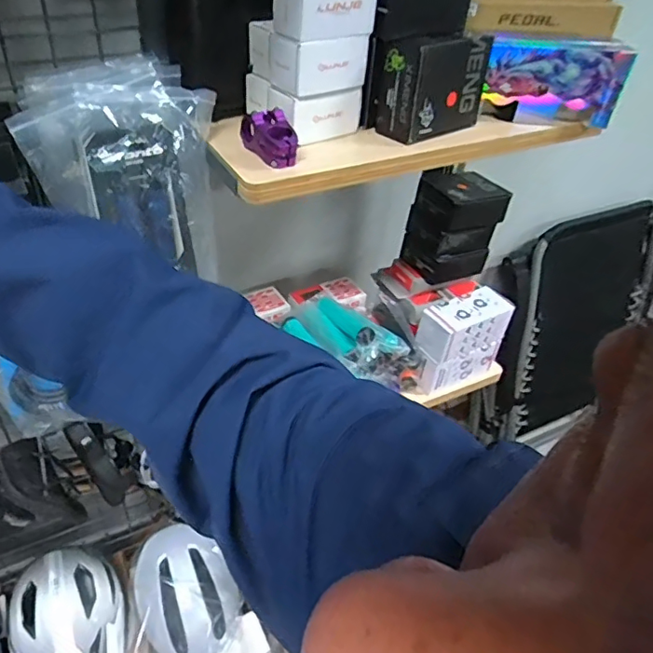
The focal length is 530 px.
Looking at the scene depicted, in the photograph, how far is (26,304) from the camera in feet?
1.08

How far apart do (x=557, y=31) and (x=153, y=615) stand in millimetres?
1222

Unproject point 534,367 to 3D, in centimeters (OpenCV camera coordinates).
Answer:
(58.3, 11.1, 161.0)

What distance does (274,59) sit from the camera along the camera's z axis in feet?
1.99

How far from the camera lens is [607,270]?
1.53 metres

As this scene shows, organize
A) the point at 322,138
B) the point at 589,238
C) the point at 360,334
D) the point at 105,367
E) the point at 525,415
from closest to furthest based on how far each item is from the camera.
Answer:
the point at 105,367 → the point at 322,138 → the point at 360,334 → the point at 589,238 → the point at 525,415

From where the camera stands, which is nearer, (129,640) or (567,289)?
(129,640)

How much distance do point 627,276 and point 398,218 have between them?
879 millimetres

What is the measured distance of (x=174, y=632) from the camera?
3.575 feet

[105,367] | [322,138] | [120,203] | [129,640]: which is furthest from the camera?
[129,640]

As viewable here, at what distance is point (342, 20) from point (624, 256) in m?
1.23

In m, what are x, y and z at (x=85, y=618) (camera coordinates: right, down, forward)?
(-0.472, 0.565, 1.029)

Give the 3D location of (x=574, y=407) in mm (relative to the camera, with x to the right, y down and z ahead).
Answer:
(705, 227, 1650)

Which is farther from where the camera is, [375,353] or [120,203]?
[375,353]

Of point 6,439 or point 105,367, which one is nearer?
point 105,367

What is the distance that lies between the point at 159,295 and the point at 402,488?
0.640ft

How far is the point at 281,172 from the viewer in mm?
581

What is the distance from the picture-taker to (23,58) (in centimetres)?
60.7

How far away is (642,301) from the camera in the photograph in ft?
5.33

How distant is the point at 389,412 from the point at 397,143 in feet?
1.47

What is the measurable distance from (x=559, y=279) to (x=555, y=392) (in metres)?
0.34

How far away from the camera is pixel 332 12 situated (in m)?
0.56

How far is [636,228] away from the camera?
1.48 m
